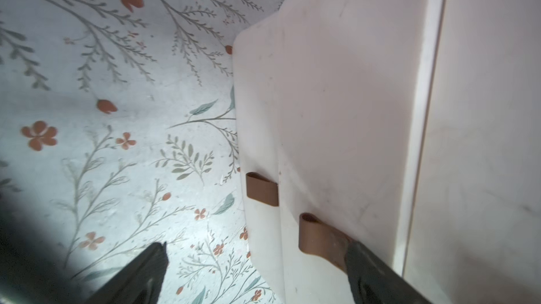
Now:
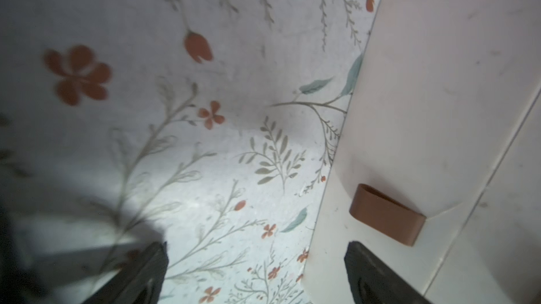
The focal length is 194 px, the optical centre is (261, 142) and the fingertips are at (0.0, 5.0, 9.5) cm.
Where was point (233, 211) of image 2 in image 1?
[161, 201]
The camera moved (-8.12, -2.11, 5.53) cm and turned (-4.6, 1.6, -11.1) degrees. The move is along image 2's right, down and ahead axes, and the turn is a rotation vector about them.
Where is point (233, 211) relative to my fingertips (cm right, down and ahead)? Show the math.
Same point in image 1: (161, 201)
Lens distortion: small
Corrected for the turn = (161, 201) rotated by (4.6, -1.6, 11.1) degrees = (148, 165)
Disparity in x = 148 - 233 = -85 px
Pixels from centre = 148 - 261 = -113 px
Depth = (focal length * move right - pixels from centre * move ahead) / disparity = (194 * (-8.12) - (-113) * 5.53) / (-85) = (-1575.28 - (-624.89)) / (-85) = -950.39 / (-85) = 11.2 cm
Right of the camera: about -1.6 cm
Down from the camera: about 3.7 cm
Offset = (right, down, depth) - fingertips = (-1.6, 3.7, 11.2) - (0.0, 5.0, 9.5) = (-1.6, -1.3, 1.7) cm
Would the fingertips close on that exact spot? no
